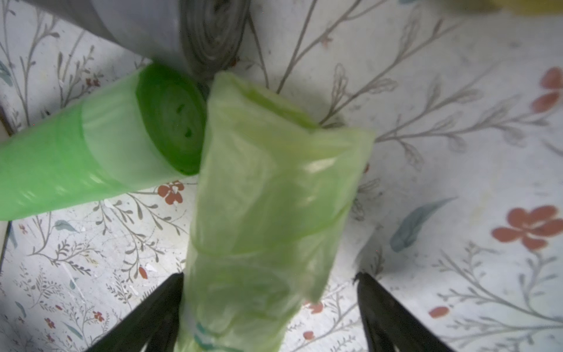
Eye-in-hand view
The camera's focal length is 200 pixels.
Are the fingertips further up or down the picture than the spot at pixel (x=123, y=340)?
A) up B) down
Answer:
A
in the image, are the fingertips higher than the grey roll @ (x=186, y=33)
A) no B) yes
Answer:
A
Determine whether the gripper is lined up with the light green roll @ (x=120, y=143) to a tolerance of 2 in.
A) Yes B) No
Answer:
B
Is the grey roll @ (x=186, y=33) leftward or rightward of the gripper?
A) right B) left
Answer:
B
